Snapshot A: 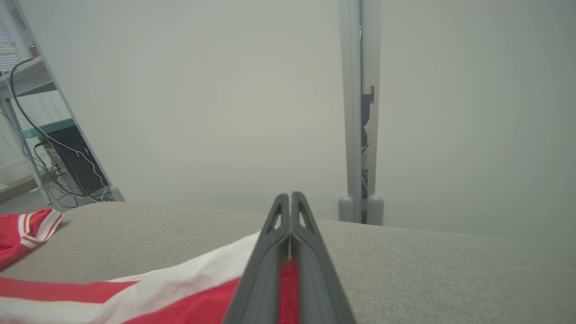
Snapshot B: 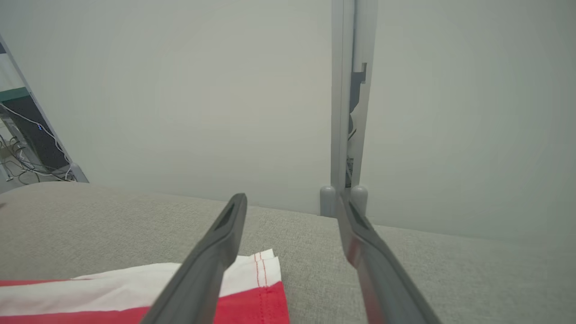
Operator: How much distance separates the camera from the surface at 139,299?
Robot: 15.5 centimetres from the camera.
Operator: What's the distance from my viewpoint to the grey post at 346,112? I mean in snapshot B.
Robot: Somewhere near 44.8 centimetres.
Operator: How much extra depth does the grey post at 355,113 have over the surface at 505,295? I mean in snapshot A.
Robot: Approximately 30.7 centimetres.
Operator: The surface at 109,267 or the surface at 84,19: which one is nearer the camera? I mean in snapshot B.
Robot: The surface at 109,267, I think.
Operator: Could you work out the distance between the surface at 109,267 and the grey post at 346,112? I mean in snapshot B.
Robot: Just about 43.6 centimetres.
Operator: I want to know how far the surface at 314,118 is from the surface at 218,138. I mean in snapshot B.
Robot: Roughly 25.7 centimetres.
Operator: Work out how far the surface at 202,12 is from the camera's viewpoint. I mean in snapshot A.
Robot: 48.6 centimetres, roughly.
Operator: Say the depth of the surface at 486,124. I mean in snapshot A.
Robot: 40.8 centimetres.
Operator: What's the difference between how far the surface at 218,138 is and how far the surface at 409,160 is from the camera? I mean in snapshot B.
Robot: My estimate is 11.3 centimetres.
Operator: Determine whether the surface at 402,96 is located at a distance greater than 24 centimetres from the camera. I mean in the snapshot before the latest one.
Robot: Yep
